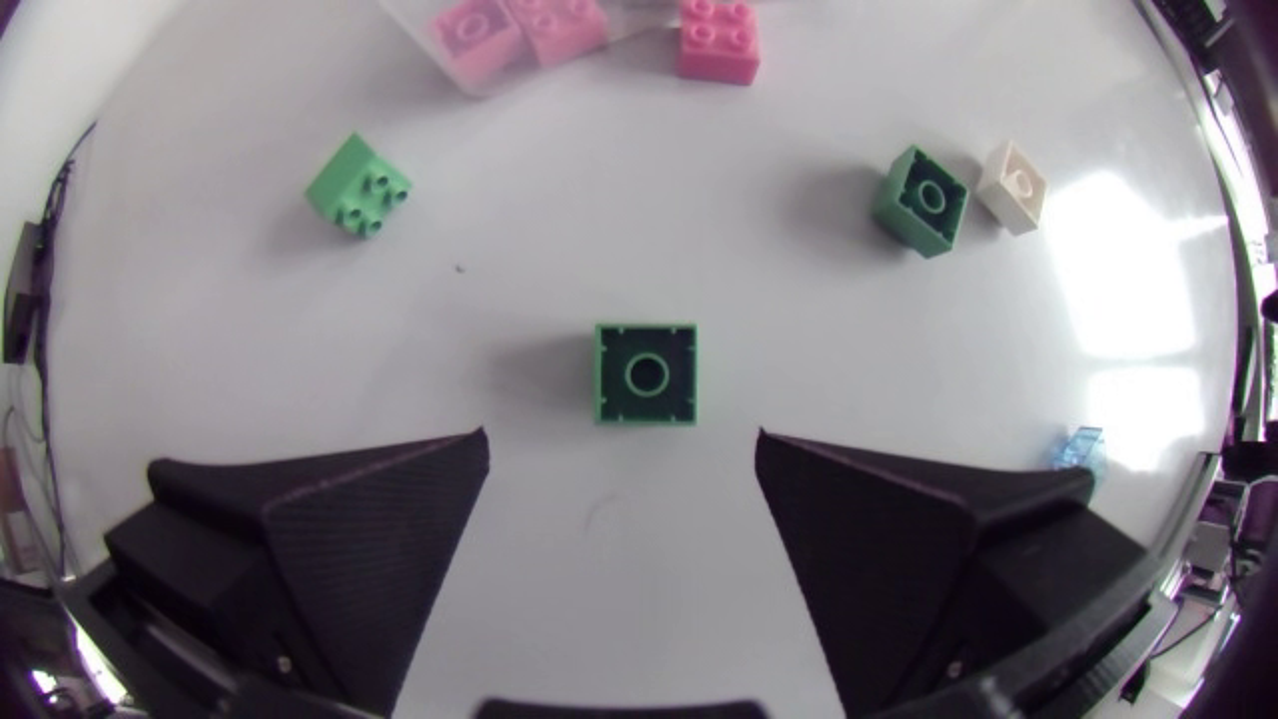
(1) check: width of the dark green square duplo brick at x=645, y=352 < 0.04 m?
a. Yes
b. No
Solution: a
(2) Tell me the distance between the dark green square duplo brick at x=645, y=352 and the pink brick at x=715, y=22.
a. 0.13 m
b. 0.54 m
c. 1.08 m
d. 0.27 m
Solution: a
